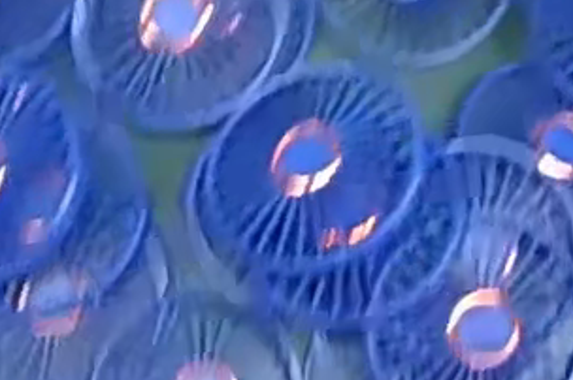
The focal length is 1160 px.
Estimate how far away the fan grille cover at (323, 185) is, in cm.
45.7
